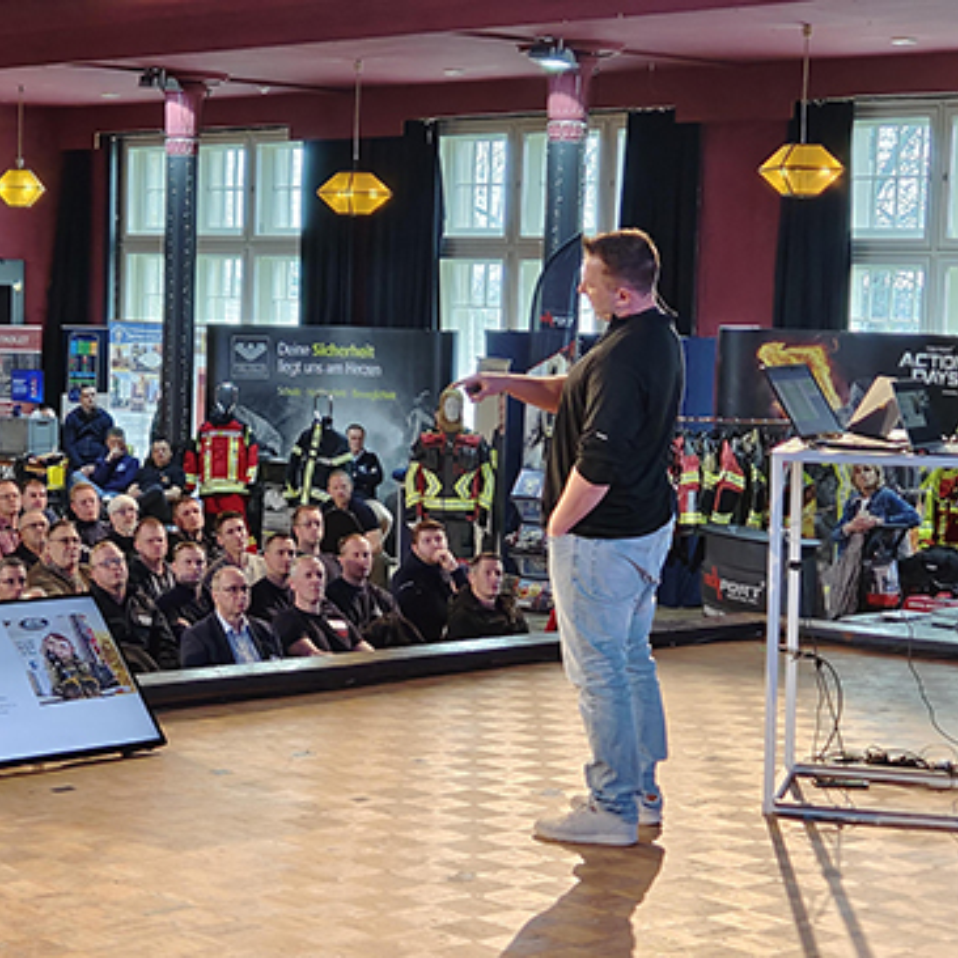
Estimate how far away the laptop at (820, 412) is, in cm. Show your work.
Opposite edges: (762, 367), (910, 447)
Real size ≈ 41.3 cm
Size in pixels = √((910 - 762)² + (447 - 367)²) = 168 px
Focal length ≈ 1970 px
Depth = focal length × real size / size in pixels = 1970 × 41.3 / 168 = 484.3 cm
